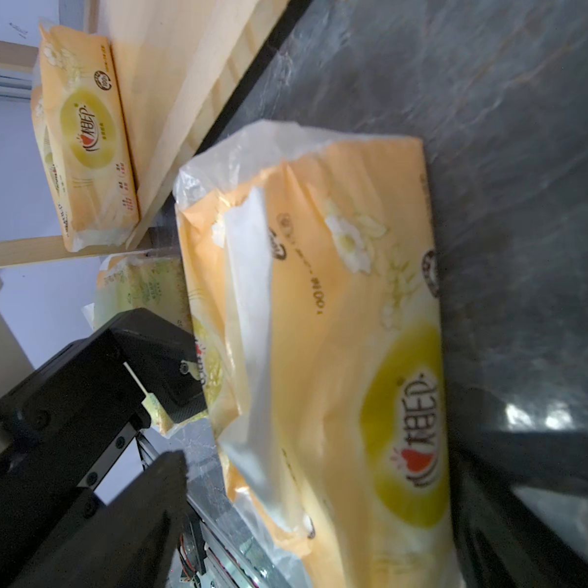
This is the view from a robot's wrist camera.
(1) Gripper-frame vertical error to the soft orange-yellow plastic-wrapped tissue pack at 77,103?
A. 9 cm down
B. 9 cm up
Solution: B
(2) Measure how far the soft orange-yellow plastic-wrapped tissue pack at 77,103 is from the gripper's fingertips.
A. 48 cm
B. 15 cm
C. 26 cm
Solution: C
